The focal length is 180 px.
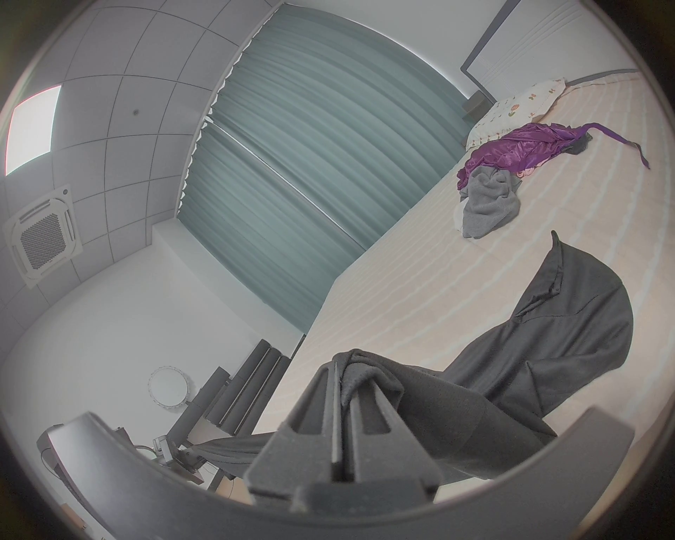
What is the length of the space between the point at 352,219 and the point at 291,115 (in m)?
1.18

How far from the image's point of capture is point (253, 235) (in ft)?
6.86

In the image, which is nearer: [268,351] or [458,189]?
[458,189]

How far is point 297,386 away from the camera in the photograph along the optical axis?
626mm

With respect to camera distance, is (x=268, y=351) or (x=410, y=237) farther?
(x=268, y=351)

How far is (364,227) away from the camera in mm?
1731

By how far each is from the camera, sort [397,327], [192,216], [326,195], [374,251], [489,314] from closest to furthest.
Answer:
[489,314] < [397,327] < [374,251] < [326,195] < [192,216]

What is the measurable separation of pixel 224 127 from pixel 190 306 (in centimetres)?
227.8

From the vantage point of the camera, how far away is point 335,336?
71.0 cm

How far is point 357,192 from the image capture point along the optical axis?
5.215 feet

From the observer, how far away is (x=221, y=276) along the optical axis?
2.35 m

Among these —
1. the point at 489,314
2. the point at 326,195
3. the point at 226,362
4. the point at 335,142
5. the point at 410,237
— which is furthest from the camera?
the point at 226,362

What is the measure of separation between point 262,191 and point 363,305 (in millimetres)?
1735

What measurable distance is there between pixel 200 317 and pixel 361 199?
2.46m

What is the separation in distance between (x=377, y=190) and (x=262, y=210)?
1262mm

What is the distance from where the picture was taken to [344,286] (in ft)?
4.00

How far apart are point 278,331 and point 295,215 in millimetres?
1613

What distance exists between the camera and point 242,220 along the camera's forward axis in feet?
6.68

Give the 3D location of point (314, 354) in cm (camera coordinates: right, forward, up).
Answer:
(-9.7, 75.0, -36.5)

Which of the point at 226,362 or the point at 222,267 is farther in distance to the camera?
the point at 222,267

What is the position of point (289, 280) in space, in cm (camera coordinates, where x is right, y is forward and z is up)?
(-60.7, 226.8, -13.2)

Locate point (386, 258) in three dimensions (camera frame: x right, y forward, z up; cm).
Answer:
(25.0, 90.6, 5.8)

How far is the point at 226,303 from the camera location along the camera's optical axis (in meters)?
2.20
